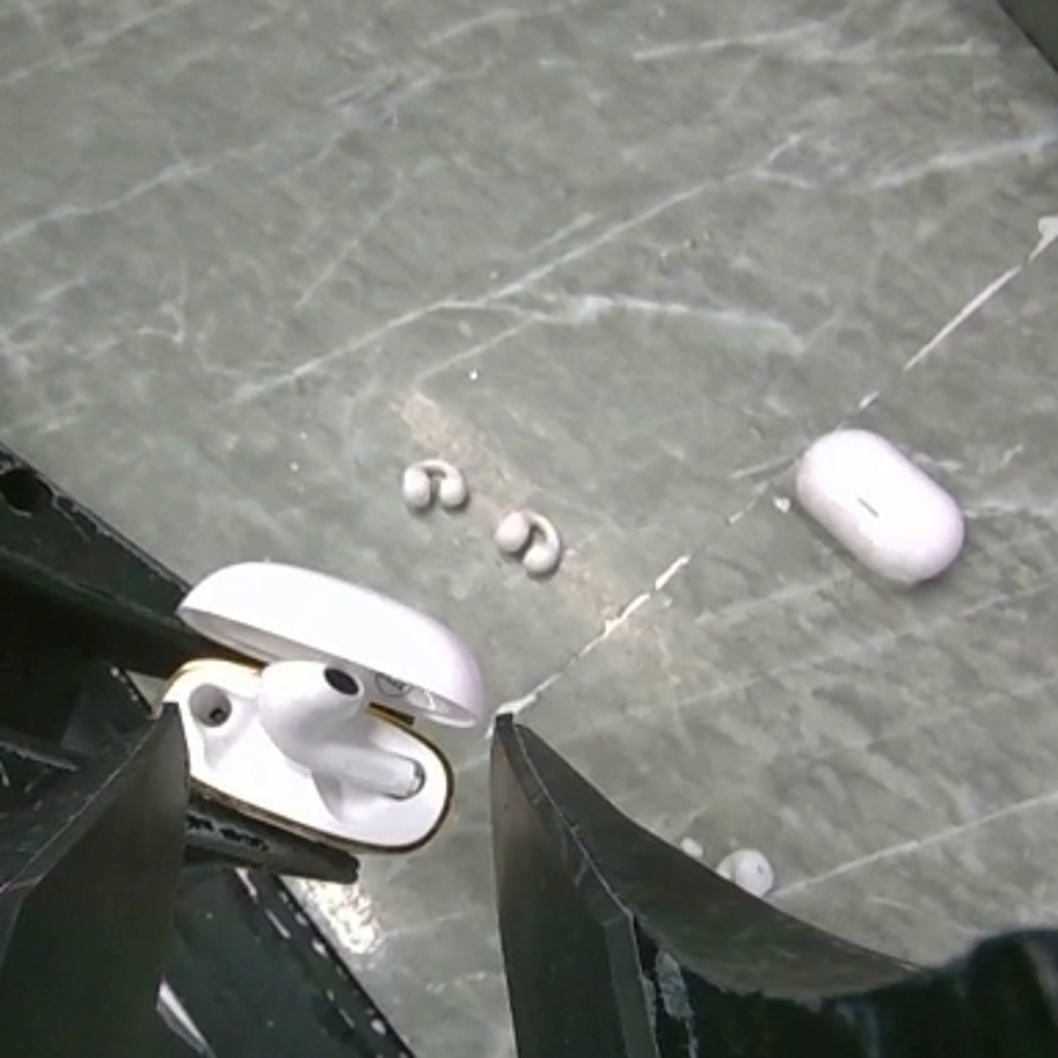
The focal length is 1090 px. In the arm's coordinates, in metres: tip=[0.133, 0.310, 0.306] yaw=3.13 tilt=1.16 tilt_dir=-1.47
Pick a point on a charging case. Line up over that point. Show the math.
Charging case: at (260, 610)
Where the gripper would land: (388, 774)
Offset right in the image ≈ -0.016 m
Offset up in the image ≈ 0.025 m
Image right, in the arm's axes = (cos(yaw), sin(yaw)) = (cos(3.13), sin(3.13)) = (-1.000, 0.012)
Image up, in the arm's axes = (-sin(yaw), cos(yaw)) = (-0.012, -1.000)
Move = offset right * image right + offset up * image up = -0.016 * (-1.000, 0.012) + 0.025 * (-0.012, -1.000) = (0.016, -0.025) m
New position = tip + move = (0.133, 0.310) + (0.016, -0.025) = (0.149, 0.285) m
Distance to move = sqrt(0.016^2 + (-0.025)^2) = 0.030 m
Lined up before the move (within 0.02 m)? 0.030 >= 0.02, so no
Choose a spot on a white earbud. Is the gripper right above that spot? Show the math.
White earbud: at (315, 720)
Where the gripper would land: (388, 774)
Offset right in the image ≈ -0.011 m
Offset up in the image ≈ 0.009 m
Image right, in the arm's axes = (cos(yaw), sin(yaw)) = (cos(3.13), sin(3.13)) = (-1.000, 0.012)
Image up, in the arm's axes = (-sin(yaw), cos(yaw)) = (-0.012, -1.000)
Move = offset right * image right + offset up * image up = -0.011 * (-1.000, 0.012) + 0.009 * (-0.012, -1.000) = (0.011, -0.009) m
New position = tip + move = (0.133, 0.310) + (0.011, -0.009) = (0.144, 0.301) m
Distance to move = sqrt(0.011^2 + (-0.009)^2) = 0.014 m
Lined up (within 0.02 m)? 0.014 < 0.02, so yes
